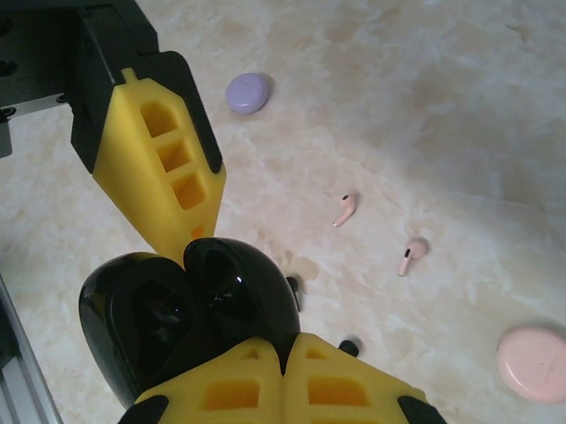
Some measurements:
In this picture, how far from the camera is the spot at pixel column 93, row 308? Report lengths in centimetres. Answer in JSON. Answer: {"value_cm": 7.7}
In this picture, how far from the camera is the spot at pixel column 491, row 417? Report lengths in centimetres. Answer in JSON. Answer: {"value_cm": 25.3}
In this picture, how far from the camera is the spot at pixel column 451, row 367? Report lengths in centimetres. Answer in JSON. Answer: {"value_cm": 27.1}
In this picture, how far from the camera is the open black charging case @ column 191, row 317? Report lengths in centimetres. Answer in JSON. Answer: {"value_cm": 8.5}
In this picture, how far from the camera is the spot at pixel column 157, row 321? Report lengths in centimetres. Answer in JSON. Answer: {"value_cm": 8.0}
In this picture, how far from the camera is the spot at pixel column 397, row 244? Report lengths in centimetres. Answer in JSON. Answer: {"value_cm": 31.6}
